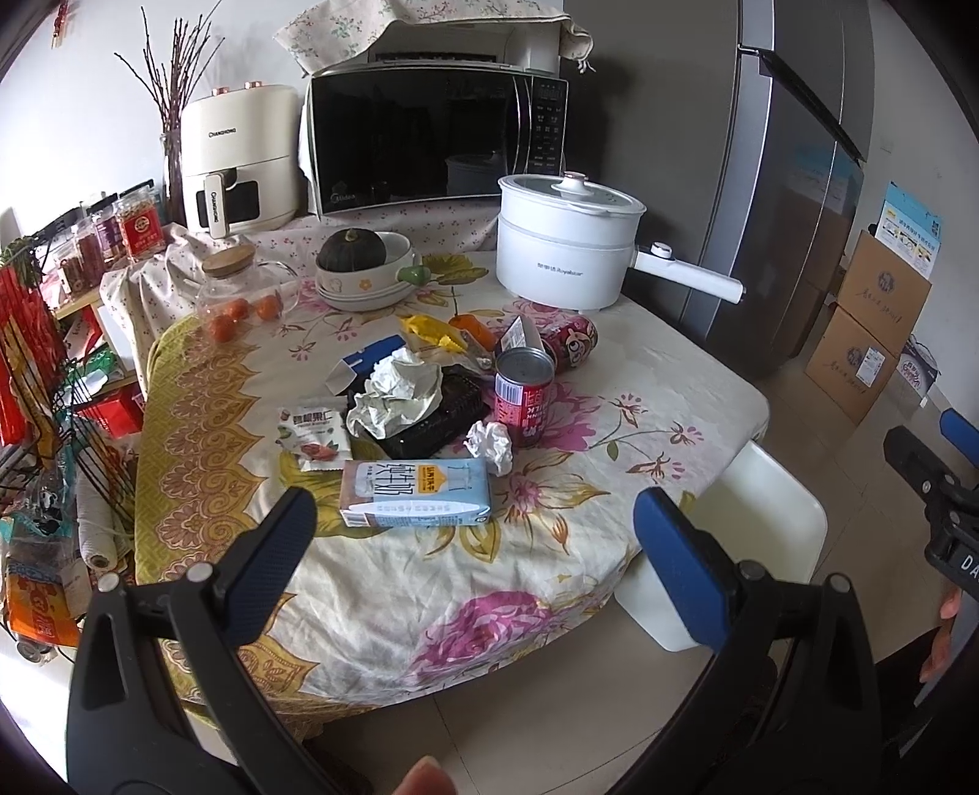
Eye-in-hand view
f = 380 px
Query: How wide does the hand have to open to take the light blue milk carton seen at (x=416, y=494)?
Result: roughly 2.1 inches
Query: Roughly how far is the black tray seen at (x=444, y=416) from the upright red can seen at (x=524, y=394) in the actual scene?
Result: roughly 3.3 inches
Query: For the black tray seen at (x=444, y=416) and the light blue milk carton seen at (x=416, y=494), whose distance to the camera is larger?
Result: the black tray
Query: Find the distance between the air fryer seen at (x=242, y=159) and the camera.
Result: roughly 18.6 inches
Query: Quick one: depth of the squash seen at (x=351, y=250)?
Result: roughly 19.2 inches
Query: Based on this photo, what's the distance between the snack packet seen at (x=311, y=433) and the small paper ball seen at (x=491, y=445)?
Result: roughly 7.0 inches
